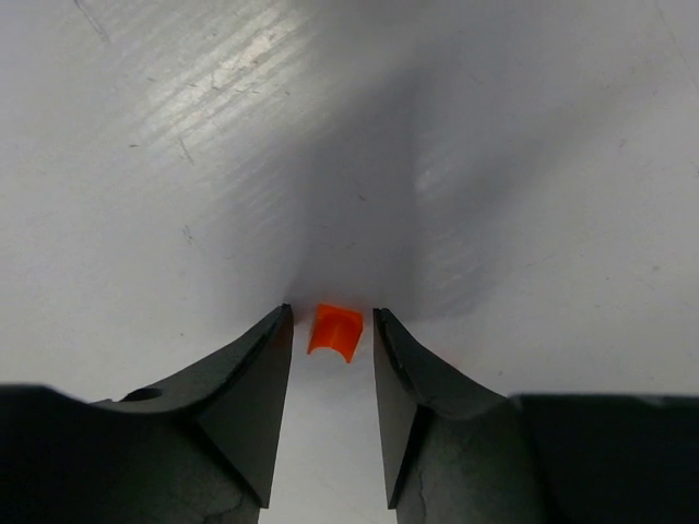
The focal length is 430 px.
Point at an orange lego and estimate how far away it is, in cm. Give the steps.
Location: (335, 331)
Edge pixels: (313, 328), (358, 338)
Size in the image = √((358 − 313)² + (338 − 328)²) = 46 px
Physical size ≈ 1.6 cm
Depth = focal length × physical size / size in the image = 430 × 1.6 / 46 = 15.0 cm
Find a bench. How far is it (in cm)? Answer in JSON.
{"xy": [493, 164], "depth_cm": 12.8}
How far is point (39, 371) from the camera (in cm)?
16.5
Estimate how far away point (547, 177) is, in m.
0.130
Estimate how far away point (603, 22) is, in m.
0.111
